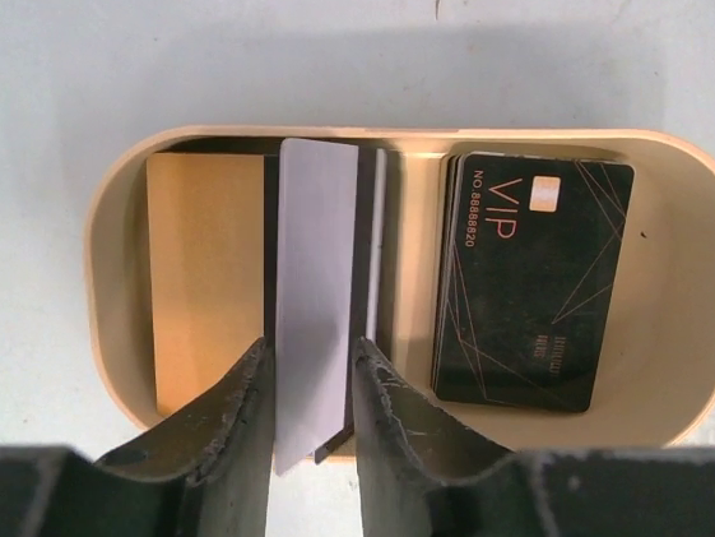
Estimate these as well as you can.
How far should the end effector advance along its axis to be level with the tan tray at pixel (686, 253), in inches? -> I'd say 1.5 in.
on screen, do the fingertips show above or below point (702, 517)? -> In the shot, the fingertips are above point (702, 517).
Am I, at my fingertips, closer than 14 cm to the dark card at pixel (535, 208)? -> Yep.
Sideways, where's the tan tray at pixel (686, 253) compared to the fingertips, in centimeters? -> Something like 12.1 cm to the right.
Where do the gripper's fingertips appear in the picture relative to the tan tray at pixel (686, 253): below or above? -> The gripper's fingertips appear below the tan tray at pixel (686, 253) in the picture.
